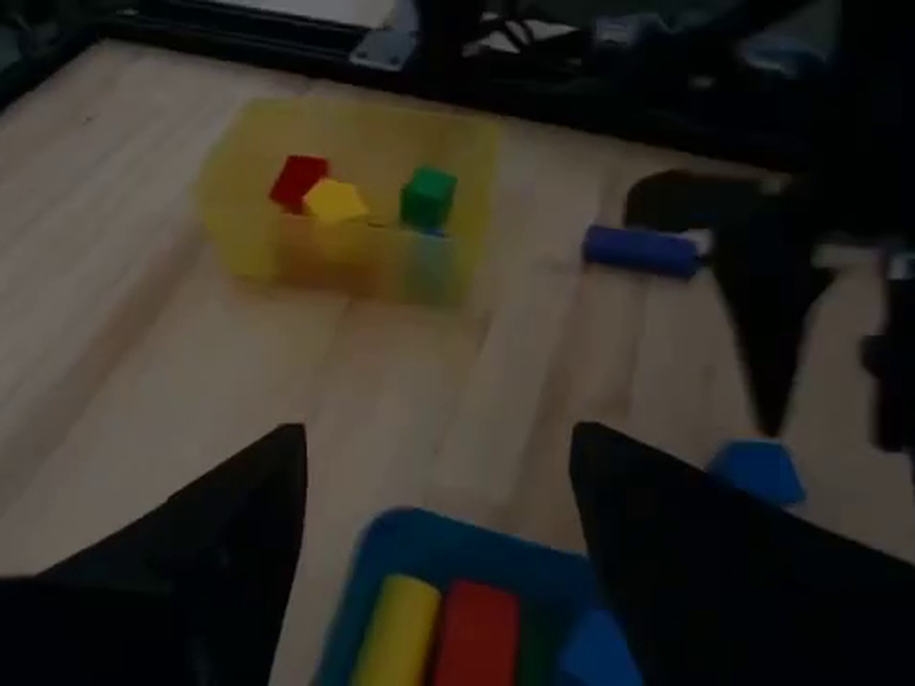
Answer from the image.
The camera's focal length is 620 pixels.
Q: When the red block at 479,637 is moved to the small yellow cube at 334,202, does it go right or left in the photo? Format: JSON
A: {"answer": "left"}
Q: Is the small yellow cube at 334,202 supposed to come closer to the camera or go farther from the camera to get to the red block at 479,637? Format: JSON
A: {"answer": "closer"}
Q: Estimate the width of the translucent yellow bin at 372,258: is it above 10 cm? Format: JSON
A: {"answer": true}
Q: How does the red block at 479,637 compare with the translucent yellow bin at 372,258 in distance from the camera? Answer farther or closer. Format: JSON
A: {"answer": "closer"}
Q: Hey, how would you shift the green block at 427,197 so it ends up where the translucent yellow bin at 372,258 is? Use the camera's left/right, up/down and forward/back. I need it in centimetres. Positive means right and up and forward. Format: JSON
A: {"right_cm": -3.7, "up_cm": -4.6, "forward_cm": -3.2}
